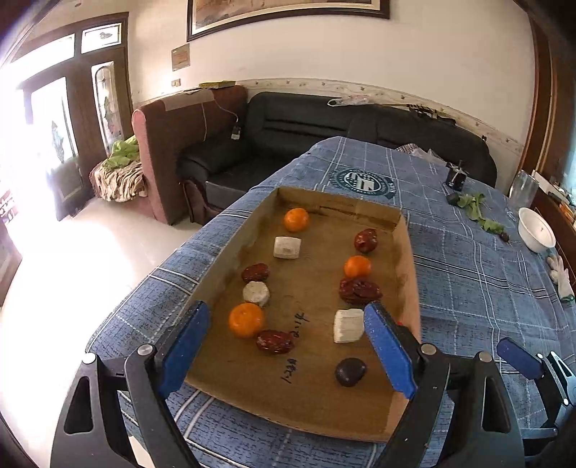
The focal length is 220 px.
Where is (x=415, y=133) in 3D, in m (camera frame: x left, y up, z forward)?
(-0.796, 0.670, 1.079)

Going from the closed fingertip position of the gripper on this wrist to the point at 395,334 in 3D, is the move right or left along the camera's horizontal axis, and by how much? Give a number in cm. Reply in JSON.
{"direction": "right", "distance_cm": 4.6}

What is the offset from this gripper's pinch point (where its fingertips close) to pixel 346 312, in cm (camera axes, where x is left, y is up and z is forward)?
(-5.4, -2.9, 5.8)

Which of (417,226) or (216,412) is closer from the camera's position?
(216,412)

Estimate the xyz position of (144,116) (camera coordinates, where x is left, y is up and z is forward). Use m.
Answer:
(0.829, 0.727, 0.932)

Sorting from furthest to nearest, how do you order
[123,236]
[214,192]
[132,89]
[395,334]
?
[132,89], [123,236], [214,192], [395,334]

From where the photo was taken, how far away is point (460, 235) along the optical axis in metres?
0.298

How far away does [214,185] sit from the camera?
123.4cm

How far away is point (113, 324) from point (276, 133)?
5.027 ft

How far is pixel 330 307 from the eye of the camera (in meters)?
0.221

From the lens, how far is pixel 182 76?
67.74 inches

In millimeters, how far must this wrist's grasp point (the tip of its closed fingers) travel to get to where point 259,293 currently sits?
90

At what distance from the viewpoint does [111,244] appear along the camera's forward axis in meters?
1.356

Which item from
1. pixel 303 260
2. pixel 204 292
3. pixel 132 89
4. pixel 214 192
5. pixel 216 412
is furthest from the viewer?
pixel 132 89

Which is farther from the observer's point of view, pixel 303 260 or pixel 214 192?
pixel 214 192

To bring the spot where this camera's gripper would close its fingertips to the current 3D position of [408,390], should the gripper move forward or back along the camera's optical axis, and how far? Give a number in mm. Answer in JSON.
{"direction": "back", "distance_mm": 75}

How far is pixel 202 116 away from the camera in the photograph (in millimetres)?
1284

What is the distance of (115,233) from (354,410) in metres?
2.017

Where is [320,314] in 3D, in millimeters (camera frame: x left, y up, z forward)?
(-34, -73, 214)

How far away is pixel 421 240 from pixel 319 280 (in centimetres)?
20.1

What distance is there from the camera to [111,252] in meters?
1.294

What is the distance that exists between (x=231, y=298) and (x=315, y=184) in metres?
0.291

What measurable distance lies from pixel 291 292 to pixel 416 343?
0.557 feet

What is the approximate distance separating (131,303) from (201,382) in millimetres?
133

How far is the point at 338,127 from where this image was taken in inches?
49.83

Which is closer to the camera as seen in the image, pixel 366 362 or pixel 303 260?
pixel 366 362

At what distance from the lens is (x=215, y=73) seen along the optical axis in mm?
1585
